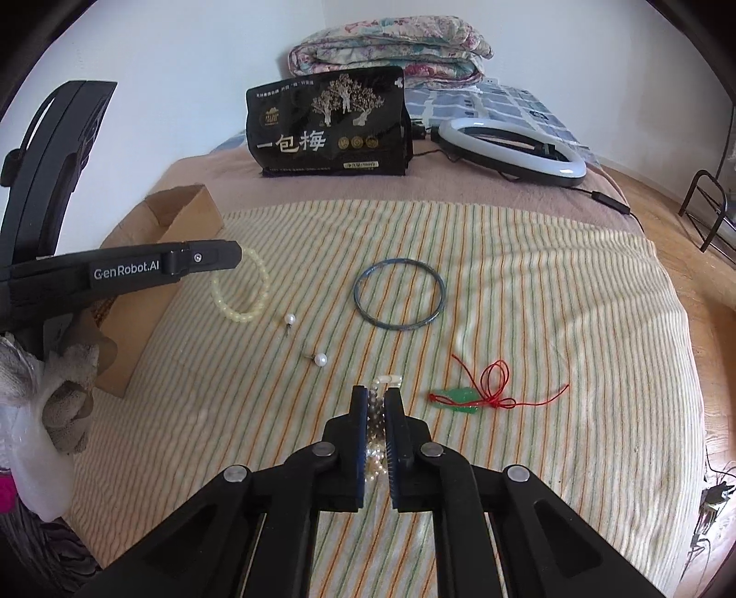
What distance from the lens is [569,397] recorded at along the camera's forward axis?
0.15 m

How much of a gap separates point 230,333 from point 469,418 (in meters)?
0.19

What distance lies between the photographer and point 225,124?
25.26 inches

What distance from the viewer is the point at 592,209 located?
0.873ft

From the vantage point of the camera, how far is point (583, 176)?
0.28 meters

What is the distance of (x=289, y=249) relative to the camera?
0.871 feet

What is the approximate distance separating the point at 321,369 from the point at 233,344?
0.264ft

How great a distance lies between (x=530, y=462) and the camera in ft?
0.45

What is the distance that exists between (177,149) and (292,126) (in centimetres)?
49.4

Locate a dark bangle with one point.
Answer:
[399, 294]

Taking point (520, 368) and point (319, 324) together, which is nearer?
point (520, 368)

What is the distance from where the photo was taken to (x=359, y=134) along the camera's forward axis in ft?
0.97

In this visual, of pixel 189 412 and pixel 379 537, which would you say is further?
pixel 189 412

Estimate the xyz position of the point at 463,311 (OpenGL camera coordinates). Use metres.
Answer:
(0.069, 0.006, -0.201)

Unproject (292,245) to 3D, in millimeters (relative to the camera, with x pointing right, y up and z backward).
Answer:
(-77, 74, -268)

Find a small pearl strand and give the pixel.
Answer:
(375, 433)

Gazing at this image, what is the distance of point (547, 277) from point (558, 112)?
5.050 feet

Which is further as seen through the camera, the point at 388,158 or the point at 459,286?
the point at 388,158

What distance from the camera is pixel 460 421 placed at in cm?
16.0
